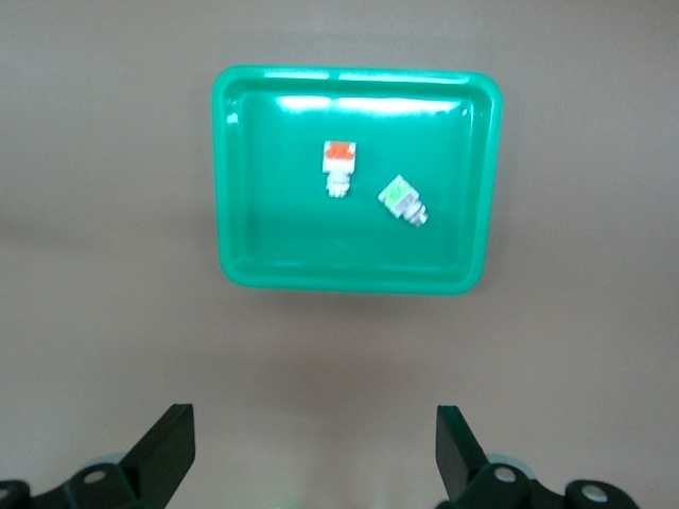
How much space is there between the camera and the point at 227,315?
1.868 ft

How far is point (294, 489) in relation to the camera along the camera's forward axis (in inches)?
25.54

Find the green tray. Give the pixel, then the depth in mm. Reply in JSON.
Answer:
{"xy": [244, 213], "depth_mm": 528}

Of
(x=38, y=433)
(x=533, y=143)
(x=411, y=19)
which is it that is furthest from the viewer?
(x=38, y=433)

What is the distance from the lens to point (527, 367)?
0.579 meters

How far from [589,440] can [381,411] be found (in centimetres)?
31.5

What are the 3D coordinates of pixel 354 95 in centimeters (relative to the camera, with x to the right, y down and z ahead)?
(1.4, -19.4, 48.8)

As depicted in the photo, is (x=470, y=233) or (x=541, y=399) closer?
(x=470, y=233)

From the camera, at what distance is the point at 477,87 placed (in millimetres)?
460

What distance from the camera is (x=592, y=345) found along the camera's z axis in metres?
0.567

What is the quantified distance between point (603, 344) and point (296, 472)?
0.490 meters

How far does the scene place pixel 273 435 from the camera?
62.1 centimetres

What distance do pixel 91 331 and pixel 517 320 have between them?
0.598 m

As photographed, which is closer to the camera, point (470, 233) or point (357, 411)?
point (470, 233)

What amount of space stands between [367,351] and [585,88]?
42.6 centimetres

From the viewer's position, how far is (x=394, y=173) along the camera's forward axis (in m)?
0.512

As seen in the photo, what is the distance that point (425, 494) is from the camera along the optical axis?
25.37 inches

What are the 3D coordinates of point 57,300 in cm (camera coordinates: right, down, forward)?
(-39.9, 5.8, 57.1)
